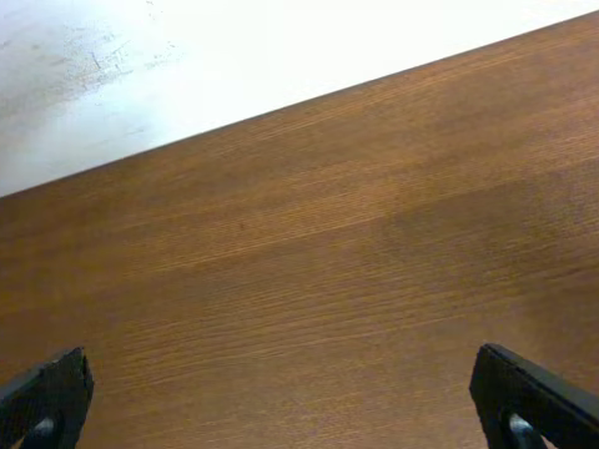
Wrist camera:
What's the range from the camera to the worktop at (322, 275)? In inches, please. 15.3 inches.
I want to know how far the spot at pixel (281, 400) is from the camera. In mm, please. 364 millimeters.
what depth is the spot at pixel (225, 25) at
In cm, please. 32.6 centimeters.
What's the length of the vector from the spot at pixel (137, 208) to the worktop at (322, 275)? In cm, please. 22.1 centimeters.
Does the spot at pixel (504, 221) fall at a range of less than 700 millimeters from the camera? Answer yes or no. Yes.
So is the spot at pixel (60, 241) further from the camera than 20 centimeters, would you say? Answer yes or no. Yes.
